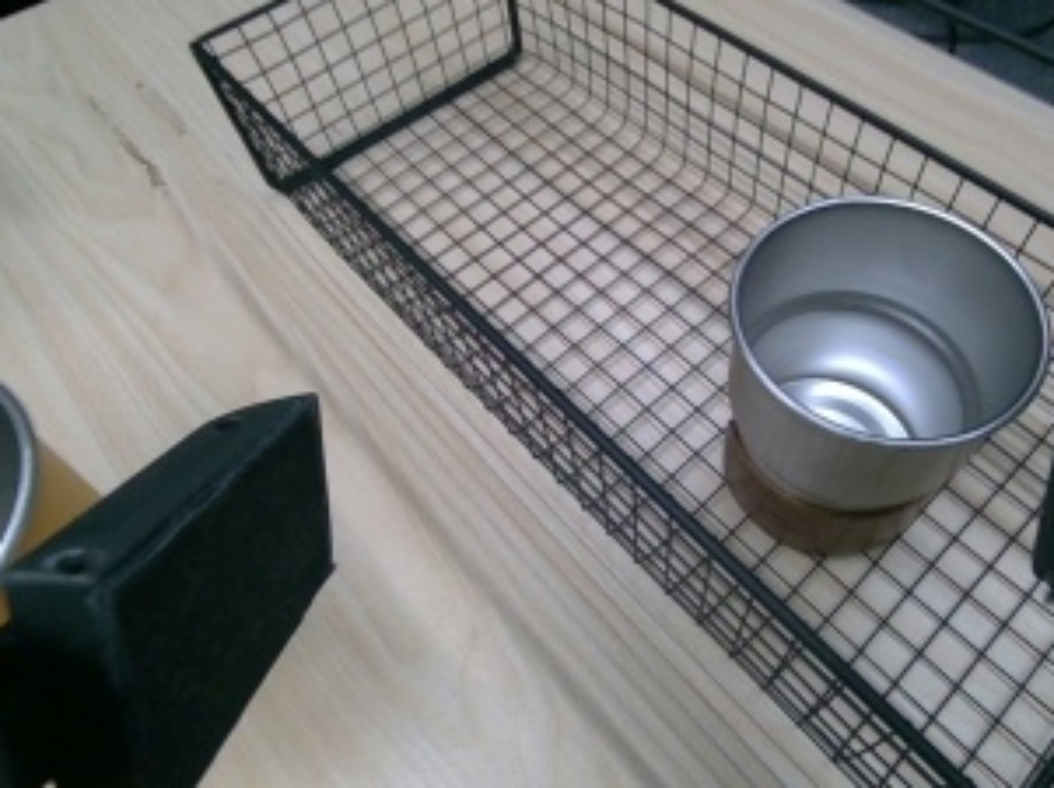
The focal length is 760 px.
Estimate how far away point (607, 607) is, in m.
0.239
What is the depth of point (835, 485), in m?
0.196
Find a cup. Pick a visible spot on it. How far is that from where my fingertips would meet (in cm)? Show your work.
Where the fingertips would meet: at (665, 412), depth ≈ 11.2 cm
Cup: at (887, 306), depth ≈ 23.9 cm
Forward = object depth − fingertip depth = 23.9 − 11.2 = 12.7 cm
Right of the fingertips ≈ 8.0 cm
Down from the fingertips ≈ -2.6 cm
Straight-line distance = √(forward² + right² + down²) = √(12.7² + 8.0² + (-2.6)²) = 15.2 cm
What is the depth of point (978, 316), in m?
0.214
